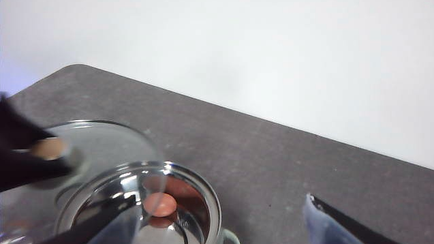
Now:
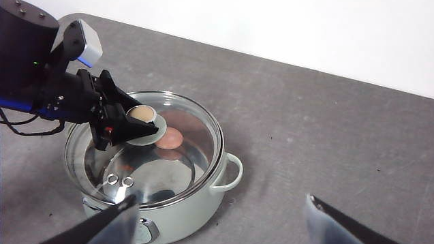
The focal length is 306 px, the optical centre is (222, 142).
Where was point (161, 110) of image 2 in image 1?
[156, 175]
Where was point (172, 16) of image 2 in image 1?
[174, 74]
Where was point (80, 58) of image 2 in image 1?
moved
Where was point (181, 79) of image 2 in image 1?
[179, 137]
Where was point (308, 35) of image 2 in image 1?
[307, 100]
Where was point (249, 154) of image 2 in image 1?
[246, 223]
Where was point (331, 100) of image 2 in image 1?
[330, 166]
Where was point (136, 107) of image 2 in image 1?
moved
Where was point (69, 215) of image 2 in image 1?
out of view
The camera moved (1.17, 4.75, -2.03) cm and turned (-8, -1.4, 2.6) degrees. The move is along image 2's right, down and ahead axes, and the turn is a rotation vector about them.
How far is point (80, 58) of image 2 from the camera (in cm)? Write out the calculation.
Same point in image 1: it moved, so can't triangulate
Depth by eye ≈ 35.1 cm
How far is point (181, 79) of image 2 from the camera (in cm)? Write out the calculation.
Same point in image 1: (179, 137)
Lens distortion: small
With the camera's turn undone = (179, 137) rotated by (8, 1.4, -2.6) degrees = (185, 96)
Disparity in y = 96 - 79 = 17 px
Pixels from centre = 96 - 142 = -46 px
Depth = (focal length * move down - pixels from centre * move ahead) / disparity = (306 * 4.75 - (-46) * (-2.03)) / 17 = (1453.5 - 93.38) / 17 = 1360.12 / 17 = 80.0 cm
